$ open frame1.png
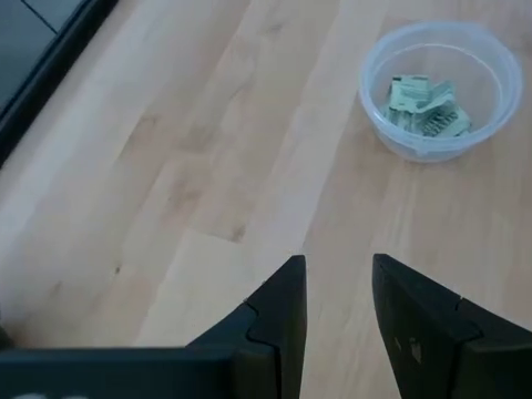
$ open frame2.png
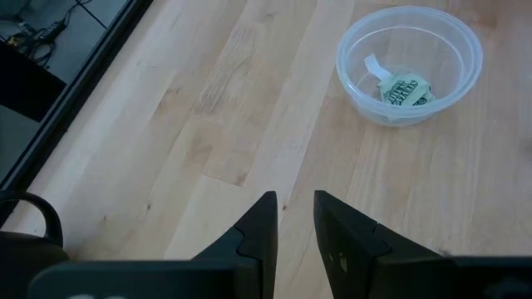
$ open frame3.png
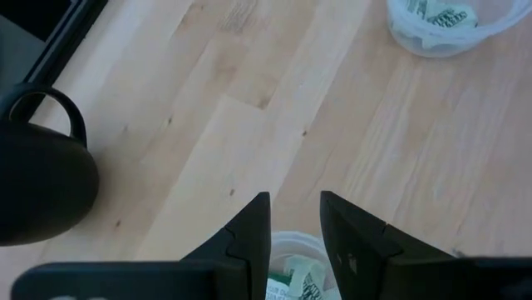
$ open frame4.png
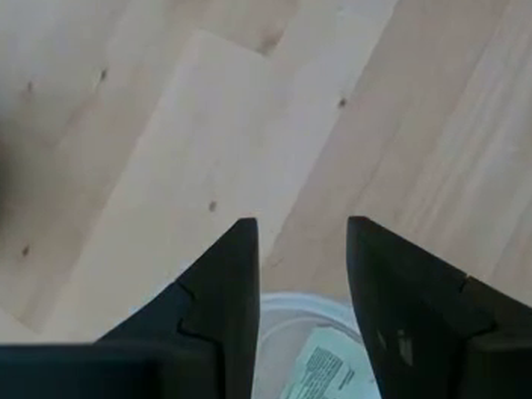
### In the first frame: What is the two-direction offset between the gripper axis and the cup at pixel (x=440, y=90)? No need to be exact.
To point right at the cup at pixel (x=440, y=90), I need to shift 10 centimetres to the right and 4 centimetres up.

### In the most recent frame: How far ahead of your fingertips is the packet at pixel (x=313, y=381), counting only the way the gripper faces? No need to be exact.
The along-axis distance from the fingertips to the packet at pixel (x=313, y=381) works out to 8 centimetres.

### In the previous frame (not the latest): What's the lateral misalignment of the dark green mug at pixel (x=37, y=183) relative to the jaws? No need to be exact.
The horizontal offset in the image from the tool tip to the dark green mug at pixel (x=37, y=183) is 18 centimetres to the left.

